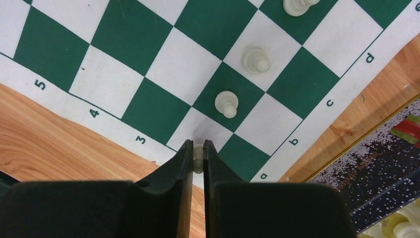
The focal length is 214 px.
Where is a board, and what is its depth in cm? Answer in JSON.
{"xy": [149, 74], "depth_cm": 13.9}
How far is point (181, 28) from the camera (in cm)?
13.0
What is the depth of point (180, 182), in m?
0.077
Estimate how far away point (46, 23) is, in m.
0.125
